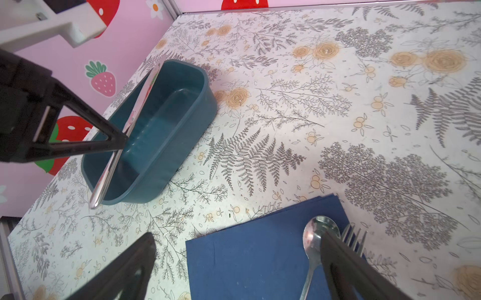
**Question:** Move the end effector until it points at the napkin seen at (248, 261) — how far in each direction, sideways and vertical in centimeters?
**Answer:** Right: 1.4 centimetres; down: 11.7 centimetres.

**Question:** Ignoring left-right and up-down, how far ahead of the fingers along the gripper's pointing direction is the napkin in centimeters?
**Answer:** About 5.9 centimetres.

